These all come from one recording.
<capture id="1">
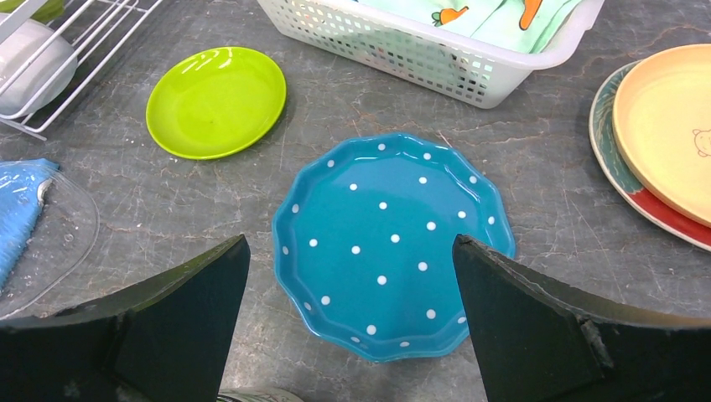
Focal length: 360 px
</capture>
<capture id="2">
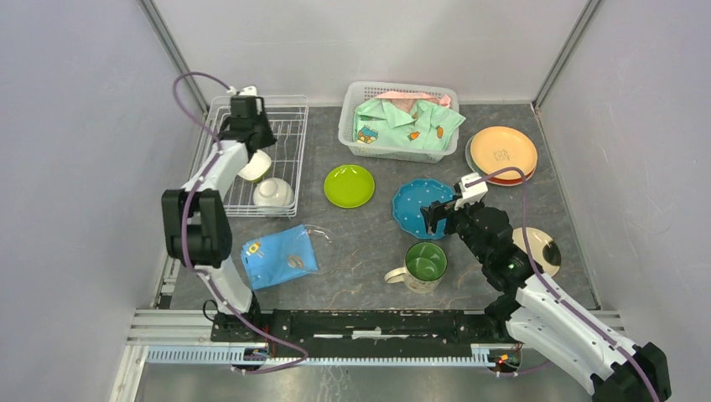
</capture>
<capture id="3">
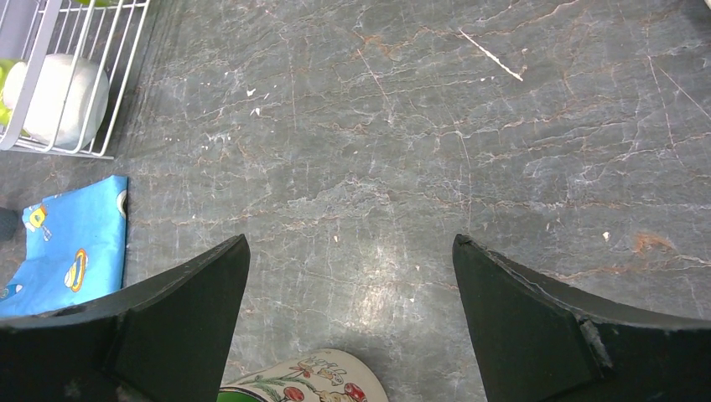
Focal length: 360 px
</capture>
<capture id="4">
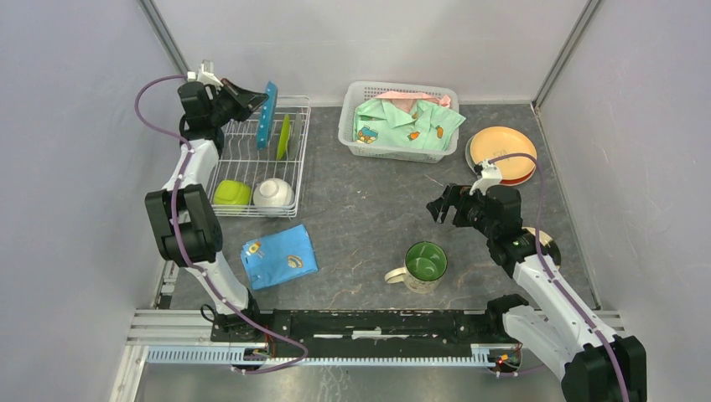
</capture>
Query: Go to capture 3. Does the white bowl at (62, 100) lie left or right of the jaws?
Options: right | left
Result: left
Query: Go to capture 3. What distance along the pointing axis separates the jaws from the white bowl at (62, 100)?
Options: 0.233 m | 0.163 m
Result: 0.233 m
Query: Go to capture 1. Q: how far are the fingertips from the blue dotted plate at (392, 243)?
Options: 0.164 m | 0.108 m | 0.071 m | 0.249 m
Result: 0.164 m
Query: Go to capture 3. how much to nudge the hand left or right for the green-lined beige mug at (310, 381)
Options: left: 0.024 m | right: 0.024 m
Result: left: 0.024 m
